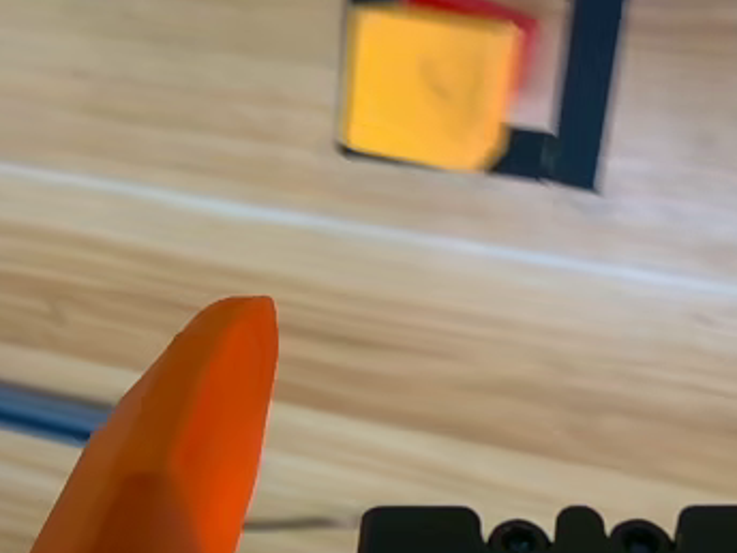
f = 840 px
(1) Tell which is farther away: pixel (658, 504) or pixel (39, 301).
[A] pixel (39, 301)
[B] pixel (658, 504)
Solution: A
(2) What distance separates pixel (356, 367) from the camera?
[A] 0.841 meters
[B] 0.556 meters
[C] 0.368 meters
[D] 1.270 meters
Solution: C
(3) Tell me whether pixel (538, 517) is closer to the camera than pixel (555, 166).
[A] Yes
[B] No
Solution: B
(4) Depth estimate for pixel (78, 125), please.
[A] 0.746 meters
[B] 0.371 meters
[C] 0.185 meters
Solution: B
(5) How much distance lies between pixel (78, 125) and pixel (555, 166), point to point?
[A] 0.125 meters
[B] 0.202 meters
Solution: B
